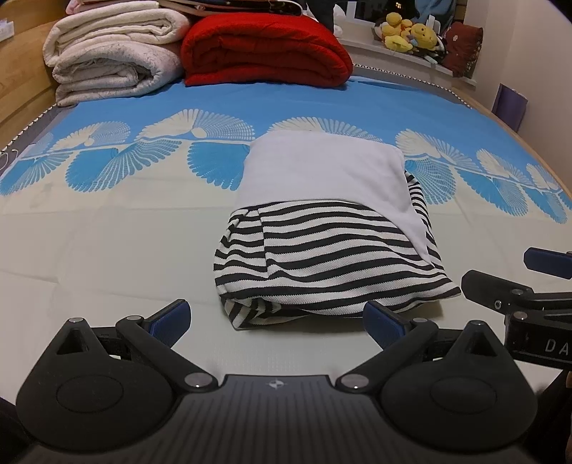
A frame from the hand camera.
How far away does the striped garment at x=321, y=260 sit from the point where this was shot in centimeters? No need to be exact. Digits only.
24
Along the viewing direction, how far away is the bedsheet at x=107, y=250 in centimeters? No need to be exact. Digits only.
31
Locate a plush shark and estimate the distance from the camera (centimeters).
Not in view
